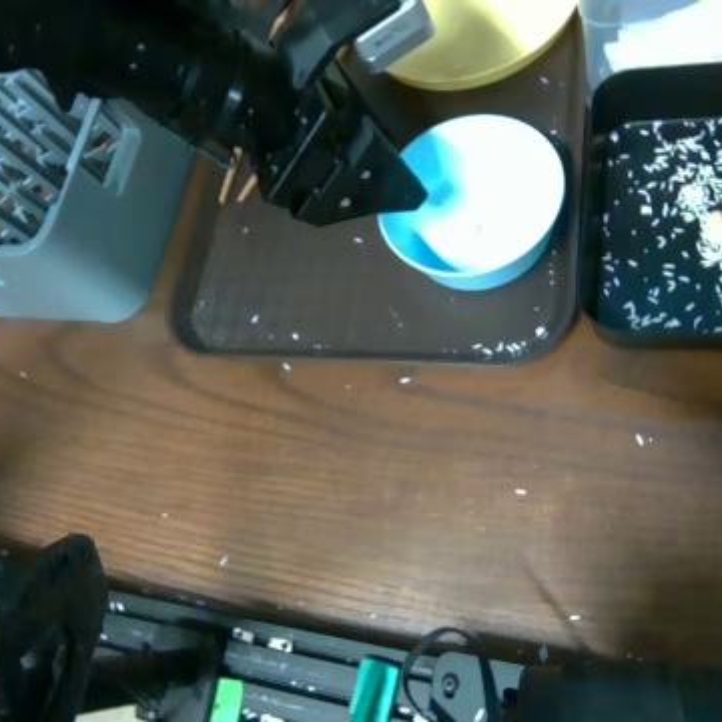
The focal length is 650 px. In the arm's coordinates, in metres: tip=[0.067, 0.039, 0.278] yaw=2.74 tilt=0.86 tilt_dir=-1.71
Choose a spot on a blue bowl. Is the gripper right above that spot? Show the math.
Blue bowl: pixel (472, 239)
Spot straight below the gripper: (571, 620)
Error right in the image ≈ -0.045 m
Error up in the image ≈ 0.242 m
Image right, in the arm's axes = (cos(yaw), sin(yaw)) = (cos(2.74), sin(2.74)) = (-0.920, 0.391)
Image up, in the arm's axes = (-sin(yaw), cos(yaw)) = (-0.391, -0.920)
Move = error right × image right + error up × image up = -0.045 × (-0.920, 0.391) + 0.242 × (-0.391, -0.920) = (-0.053, -0.240) m
New position = tip + move = (0.067, 0.039) + (-0.053, -0.240) = (0.014, -0.201) m
Distance to move = √((-0.053)² + (-0.240)²) = 0.246 m
Lined up (within 0.02 m)? 0.246 ≥ 0.02, so no
